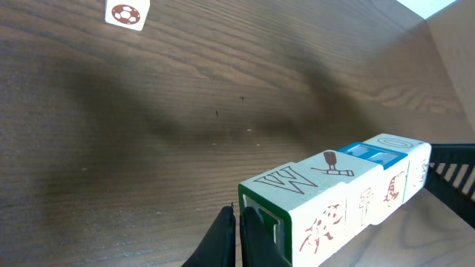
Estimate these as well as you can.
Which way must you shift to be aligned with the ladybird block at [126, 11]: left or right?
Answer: Left, as far as I can tell.
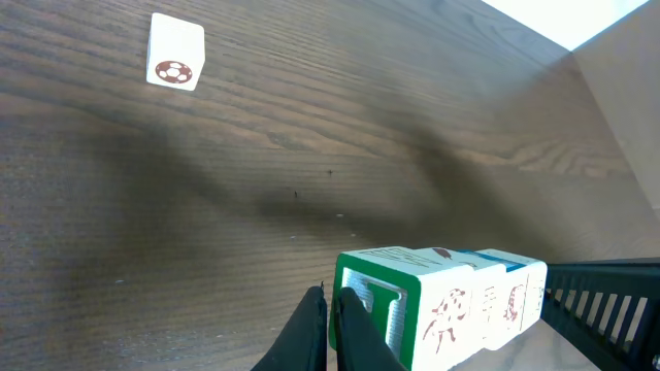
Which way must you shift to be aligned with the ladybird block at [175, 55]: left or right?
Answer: Left, as far as I can tell.
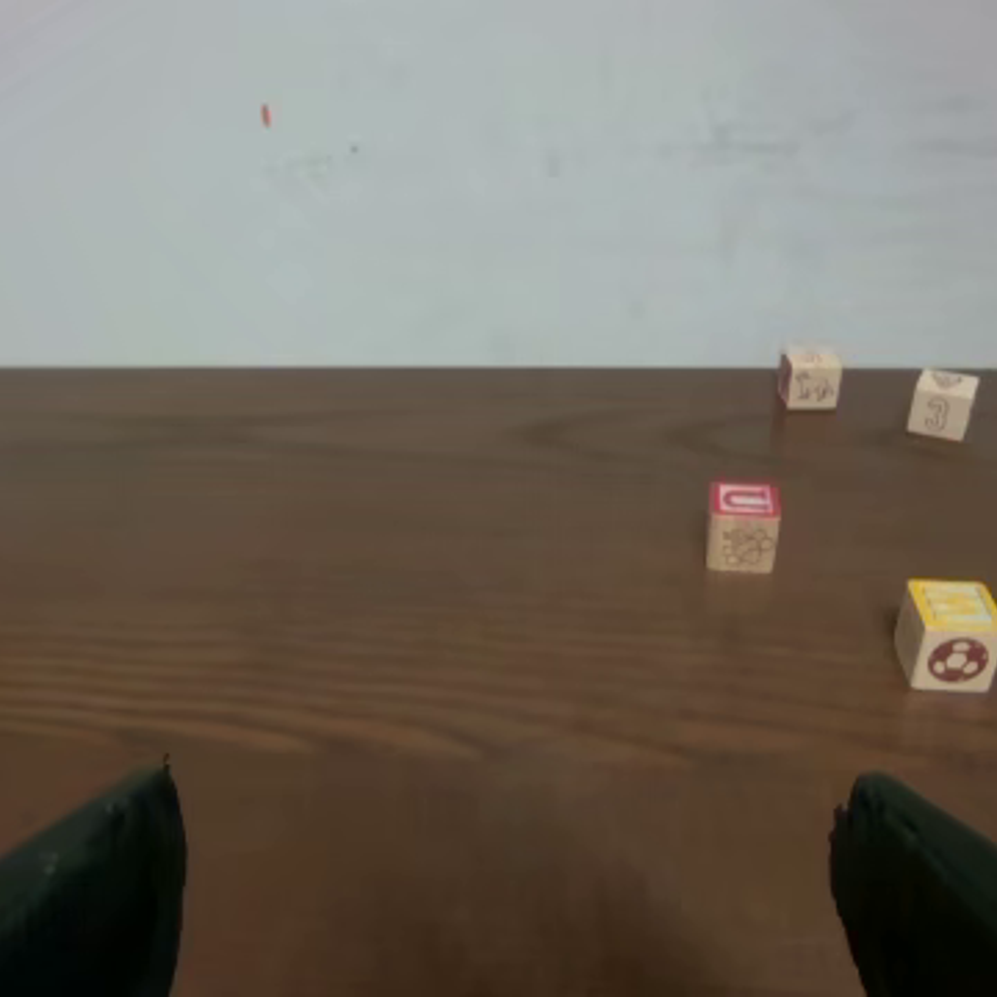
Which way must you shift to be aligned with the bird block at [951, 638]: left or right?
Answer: Right, as far as I can tell.
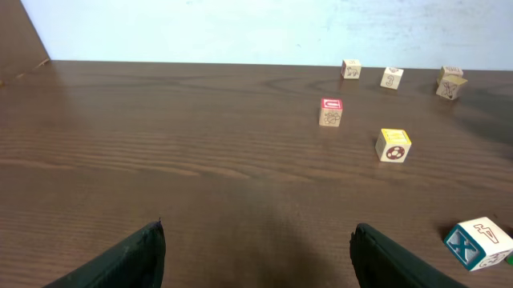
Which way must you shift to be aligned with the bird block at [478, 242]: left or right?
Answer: Right, as far as I can tell.
